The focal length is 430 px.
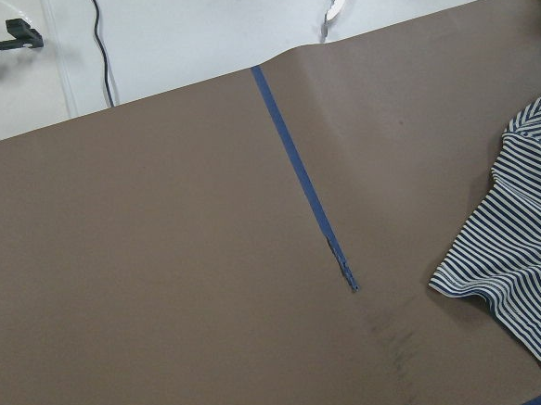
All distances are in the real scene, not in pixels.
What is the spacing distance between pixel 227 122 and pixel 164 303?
18.8 centimetres

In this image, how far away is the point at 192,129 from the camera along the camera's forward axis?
43.6cm

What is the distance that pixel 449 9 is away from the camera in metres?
0.504

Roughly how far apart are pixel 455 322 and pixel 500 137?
204 millimetres

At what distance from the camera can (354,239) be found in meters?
0.412

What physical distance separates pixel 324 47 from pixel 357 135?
4.36 inches

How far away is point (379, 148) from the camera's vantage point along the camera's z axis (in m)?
0.443

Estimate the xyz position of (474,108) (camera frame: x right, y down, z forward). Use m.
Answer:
(0.219, -0.101, 0.467)

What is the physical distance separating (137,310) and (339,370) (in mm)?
183

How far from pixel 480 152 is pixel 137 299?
1.213 ft

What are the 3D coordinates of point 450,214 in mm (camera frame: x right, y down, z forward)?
(177, 12, 428)

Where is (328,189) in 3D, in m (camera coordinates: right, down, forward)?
(0.057, -0.013, 0.426)

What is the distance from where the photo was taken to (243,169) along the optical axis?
427 millimetres

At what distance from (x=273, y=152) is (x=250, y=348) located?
18.8 centimetres

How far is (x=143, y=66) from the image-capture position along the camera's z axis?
57.0cm

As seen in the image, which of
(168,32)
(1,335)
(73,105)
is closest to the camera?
(1,335)

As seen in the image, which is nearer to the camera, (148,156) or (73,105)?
(148,156)

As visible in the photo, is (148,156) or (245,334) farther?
(148,156)

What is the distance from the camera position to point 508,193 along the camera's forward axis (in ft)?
1.392

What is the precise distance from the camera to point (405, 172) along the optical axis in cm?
43.7

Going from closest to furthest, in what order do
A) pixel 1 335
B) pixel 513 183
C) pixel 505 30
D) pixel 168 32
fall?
pixel 1 335 → pixel 513 183 → pixel 505 30 → pixel 168 32

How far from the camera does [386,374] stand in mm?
376
